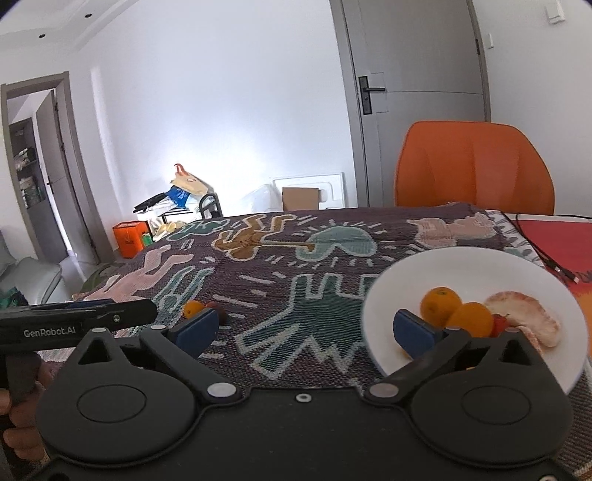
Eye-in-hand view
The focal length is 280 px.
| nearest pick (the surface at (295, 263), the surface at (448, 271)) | The surface at (448, 271). |
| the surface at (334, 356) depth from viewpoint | 218mm. |
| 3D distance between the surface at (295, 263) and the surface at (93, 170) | 2714mm. |
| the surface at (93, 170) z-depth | 2030mm. |
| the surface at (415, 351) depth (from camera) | 101mm. |
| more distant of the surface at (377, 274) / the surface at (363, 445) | The surface at (377, 274). |
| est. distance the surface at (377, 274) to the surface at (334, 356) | 131mm. |
